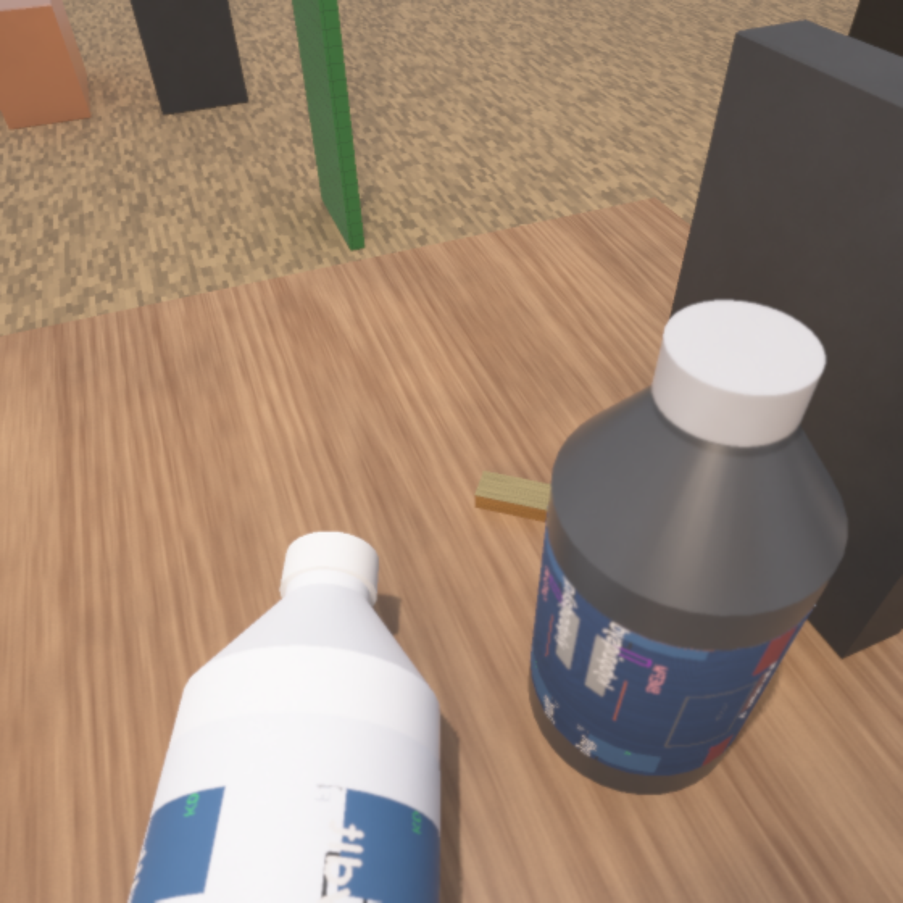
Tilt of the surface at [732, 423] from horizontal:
90 degrees
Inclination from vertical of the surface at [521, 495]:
88 degrees
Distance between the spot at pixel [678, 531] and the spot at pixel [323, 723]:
0.089m
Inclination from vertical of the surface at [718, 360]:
90 degrees
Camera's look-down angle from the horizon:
45 degrees
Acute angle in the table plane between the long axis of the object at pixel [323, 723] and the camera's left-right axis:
90 degrees
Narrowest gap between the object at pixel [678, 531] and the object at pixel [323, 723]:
0.032m
